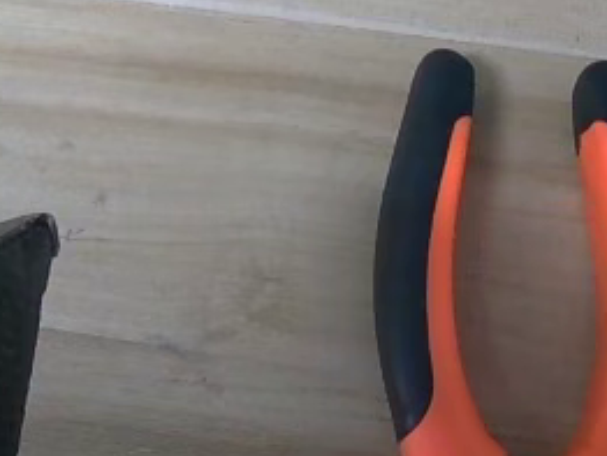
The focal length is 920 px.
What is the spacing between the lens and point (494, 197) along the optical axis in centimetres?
18.0

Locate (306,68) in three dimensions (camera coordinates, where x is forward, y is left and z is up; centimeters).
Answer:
(19.1, -0.1, 3.4)

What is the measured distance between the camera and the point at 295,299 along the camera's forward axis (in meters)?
0.170

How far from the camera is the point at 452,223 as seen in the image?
0.525 ft

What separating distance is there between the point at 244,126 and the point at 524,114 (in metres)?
0.058

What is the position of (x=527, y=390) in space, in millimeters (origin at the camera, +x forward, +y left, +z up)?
(164, -39, -28)

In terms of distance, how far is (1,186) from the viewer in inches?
6.99

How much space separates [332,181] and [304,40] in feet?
0.113

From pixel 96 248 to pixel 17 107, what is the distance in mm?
37

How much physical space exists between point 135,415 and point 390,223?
5.5cm

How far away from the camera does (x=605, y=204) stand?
0.547 feet

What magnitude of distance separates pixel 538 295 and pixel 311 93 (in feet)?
0.199

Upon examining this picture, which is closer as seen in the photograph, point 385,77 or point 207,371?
point 207,371

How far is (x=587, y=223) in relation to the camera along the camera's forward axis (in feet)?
0.585

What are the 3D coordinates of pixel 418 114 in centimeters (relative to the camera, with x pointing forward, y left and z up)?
(17.2, -2.2, 2.1)

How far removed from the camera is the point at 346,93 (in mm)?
189

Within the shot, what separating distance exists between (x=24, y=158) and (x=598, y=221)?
11.1 cm

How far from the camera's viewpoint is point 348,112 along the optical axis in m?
0.187

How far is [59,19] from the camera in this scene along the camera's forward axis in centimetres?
19.5

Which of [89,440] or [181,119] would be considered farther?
[181,119]
